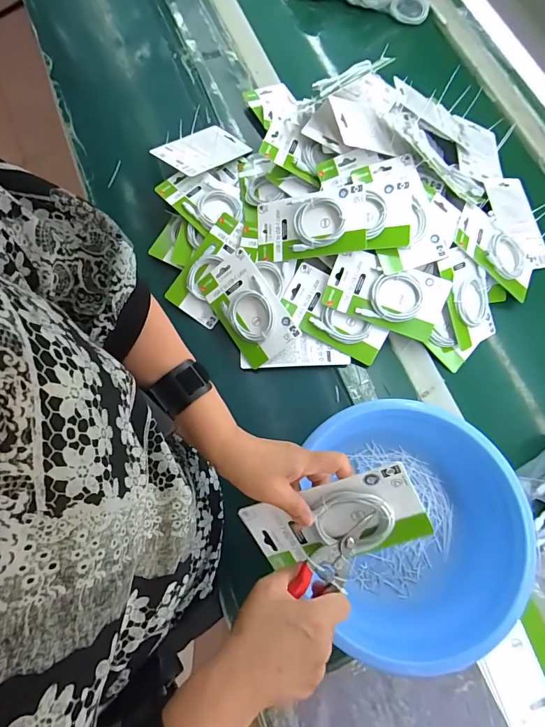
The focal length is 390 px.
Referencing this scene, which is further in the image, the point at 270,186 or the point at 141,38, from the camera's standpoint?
the point at 141,38

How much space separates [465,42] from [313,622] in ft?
3.914

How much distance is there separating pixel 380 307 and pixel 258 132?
0.473m

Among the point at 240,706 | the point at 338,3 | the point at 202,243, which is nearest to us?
the point at 240,706

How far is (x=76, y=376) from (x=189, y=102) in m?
0.845

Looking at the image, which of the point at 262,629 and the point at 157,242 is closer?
the point at 262,629

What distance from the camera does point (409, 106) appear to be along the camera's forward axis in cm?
70.3

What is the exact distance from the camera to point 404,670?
1.428 ft

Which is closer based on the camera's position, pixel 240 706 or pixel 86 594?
pixel 86 594

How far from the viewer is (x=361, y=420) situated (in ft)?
1.764

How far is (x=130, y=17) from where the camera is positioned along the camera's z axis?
36.83 inches

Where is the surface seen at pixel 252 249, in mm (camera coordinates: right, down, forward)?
(-35, -197, 676)

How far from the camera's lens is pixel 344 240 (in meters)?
0.605

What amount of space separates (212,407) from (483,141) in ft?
2.678

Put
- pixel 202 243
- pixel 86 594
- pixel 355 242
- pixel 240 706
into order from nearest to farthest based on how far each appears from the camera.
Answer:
pixel 86 594
pixel 240 706
pixel 355 242
pixel 202 243

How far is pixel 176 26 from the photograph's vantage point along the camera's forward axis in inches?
35.22

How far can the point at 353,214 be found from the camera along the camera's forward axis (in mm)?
606

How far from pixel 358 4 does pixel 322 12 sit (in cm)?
8.9

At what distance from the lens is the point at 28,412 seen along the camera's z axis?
0.594ft

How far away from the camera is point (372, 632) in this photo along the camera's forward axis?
1.555 feet

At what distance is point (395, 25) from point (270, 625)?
1265 millimetres

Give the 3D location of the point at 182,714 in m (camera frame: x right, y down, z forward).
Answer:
(-0.065, 0.254, 0.282)

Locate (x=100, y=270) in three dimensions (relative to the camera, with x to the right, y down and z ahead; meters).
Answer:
(-0.146, -0.079, 0.331)
